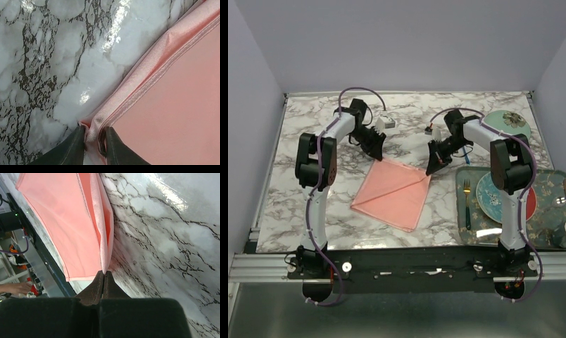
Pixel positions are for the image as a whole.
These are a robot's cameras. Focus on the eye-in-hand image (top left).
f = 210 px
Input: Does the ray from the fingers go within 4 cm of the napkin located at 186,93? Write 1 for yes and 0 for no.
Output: 0
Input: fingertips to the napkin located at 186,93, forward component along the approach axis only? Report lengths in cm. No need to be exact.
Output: The napkin located at 186,93: 4 cm.
